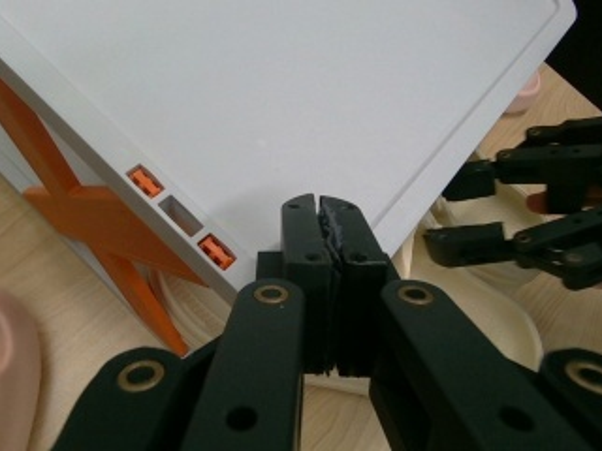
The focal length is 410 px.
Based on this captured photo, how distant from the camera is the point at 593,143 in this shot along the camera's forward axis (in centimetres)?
23.1

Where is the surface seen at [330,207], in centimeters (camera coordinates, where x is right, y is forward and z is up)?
(0.7, 9.8, 0.4)

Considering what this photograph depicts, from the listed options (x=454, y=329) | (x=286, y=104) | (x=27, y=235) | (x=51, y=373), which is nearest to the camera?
(x=454, y=329)

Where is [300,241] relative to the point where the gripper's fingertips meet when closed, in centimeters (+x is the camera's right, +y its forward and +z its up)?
(-0.3, -2.8, -0.1)

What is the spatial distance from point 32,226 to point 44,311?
2.26 inches

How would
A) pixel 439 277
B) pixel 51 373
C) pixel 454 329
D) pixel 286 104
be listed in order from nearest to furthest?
pixel 454 329, pixel 286 104, pixel 51 373, pixel 439 277

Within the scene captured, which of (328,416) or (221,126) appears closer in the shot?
(221,126)

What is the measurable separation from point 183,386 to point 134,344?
0.21m

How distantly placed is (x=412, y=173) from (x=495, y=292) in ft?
0.76

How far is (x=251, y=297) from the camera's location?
0.07 meters

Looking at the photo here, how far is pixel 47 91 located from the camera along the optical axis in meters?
0.10

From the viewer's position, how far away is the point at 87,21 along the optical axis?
116mm

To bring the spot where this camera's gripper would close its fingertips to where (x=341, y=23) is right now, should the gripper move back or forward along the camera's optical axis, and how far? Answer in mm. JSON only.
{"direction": "forward", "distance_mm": 38}

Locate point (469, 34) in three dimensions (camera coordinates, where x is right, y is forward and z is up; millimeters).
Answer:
(70, 174, 80)

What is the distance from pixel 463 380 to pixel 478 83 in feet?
0.47

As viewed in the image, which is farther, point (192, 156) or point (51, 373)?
point (51, 373)

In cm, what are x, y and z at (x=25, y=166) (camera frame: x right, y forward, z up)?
(-18.1, 25.6, 3.9)

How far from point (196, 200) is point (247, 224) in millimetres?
15

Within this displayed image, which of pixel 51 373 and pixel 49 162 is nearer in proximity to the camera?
pixel 49 162

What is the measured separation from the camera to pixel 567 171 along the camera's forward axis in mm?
229

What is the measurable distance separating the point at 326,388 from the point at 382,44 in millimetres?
209

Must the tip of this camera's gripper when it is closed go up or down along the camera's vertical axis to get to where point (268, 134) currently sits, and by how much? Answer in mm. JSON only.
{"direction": "up", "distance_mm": 29}

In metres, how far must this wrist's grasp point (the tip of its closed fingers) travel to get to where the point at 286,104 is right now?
0.04

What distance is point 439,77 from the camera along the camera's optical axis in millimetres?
157

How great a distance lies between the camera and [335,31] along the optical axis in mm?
147

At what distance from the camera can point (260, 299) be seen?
0.231 ft

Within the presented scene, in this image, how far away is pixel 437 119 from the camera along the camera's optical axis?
0.15 m
